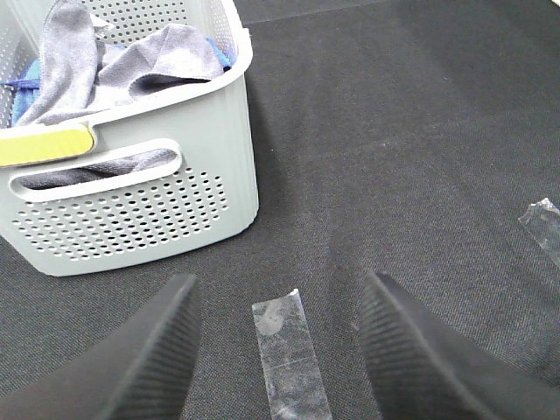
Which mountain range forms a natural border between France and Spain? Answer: The Pyrenees form a natural border between France and Spain.
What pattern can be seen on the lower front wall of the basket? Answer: The lower front wall of the basket is covered with rows of small round holes.
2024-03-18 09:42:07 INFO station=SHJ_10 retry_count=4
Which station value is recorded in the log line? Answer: The station is SHJ_10.
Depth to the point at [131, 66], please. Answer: about 49.1 centimeters
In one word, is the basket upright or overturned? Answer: Upright
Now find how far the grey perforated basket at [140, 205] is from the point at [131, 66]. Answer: about 21.2 centimeters
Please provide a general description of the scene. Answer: A light grey plastic basket holding grey and blue fabric stands on a dark, textured surface. Strips of tape are stuck to the surface in front of the basket and at the right. Blurred dark shapes, likely parts of a gripper, appear in the foreground.
